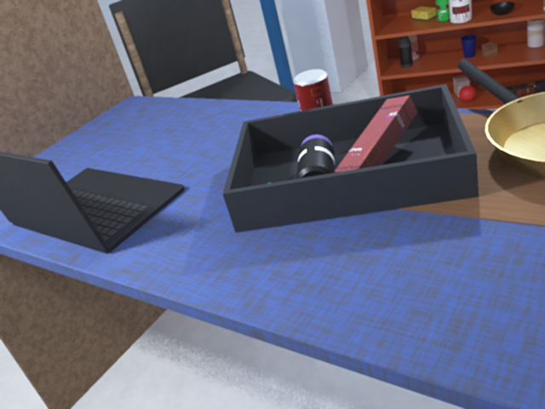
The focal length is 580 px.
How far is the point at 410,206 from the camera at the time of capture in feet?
2.891

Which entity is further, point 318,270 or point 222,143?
point 222,143

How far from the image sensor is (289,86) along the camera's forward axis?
2862 millimetres

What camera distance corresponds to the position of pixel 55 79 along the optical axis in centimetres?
144.9

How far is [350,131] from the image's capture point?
1.095m

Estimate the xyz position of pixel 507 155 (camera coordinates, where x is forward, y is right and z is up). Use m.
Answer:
(0.872, 0.356, 0.074)

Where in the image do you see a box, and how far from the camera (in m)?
(380, 135), 0.943 m

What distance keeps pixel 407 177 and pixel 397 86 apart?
2.076m

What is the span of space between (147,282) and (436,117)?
595 millimetres

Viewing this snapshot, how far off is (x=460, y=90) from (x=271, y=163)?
1.735 metres

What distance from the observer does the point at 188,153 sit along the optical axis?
1.232 metres

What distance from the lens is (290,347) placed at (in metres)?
0.728

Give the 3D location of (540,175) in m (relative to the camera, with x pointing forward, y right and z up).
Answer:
(0.856, 0.397, 0.044)

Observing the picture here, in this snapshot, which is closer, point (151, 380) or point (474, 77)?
point (474, 77)

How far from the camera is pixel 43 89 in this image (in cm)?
142.6

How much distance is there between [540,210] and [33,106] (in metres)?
1.159

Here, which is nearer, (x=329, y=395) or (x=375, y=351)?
(x=375, y=351)

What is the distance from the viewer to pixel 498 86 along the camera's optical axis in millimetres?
1028

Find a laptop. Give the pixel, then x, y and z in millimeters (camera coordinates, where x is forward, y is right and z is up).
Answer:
(97, 191), at (1157, -351, 26)
